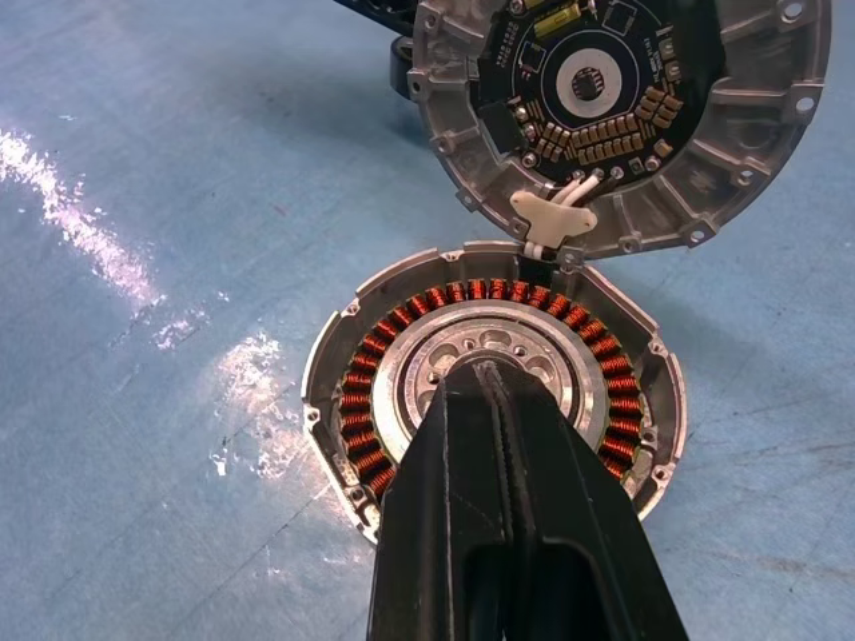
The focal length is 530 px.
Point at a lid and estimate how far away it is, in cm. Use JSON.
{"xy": [607, 127], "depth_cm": 13.3}
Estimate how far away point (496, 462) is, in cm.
7.0
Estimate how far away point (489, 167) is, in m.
0.153
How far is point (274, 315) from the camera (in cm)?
20.3
